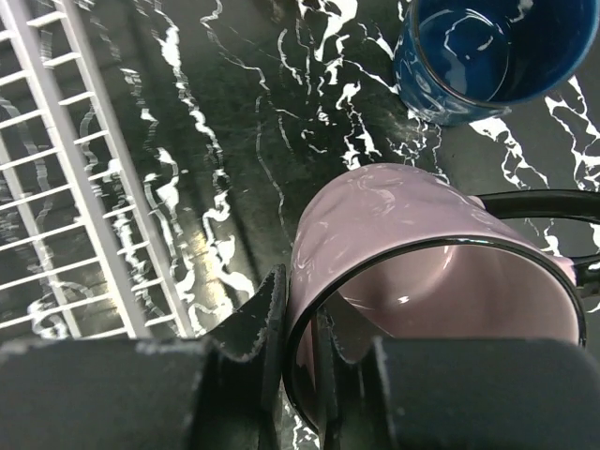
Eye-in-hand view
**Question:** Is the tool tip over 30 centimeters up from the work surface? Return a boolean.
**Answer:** False.

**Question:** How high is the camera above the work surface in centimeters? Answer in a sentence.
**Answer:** It's 28.0 centimeters up.

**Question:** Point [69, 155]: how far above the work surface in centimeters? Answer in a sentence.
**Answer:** It's 10.5 centimeters up.

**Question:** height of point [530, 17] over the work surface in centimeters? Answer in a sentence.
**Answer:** It's 3.9 centimeters up.

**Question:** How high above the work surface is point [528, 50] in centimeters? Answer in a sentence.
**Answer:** Its height is 3.4 centimeters.

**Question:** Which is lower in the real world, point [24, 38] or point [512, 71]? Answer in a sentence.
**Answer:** Point [512, 71] is lower.

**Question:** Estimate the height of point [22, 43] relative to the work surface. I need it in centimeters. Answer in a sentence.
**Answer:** Its height is 10.7 centimeters.

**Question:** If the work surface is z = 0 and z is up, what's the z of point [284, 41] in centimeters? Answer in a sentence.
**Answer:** Its height is 0.0 centimeters.

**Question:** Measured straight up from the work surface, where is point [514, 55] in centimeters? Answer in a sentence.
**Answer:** Its height is 1.6 centimeters.

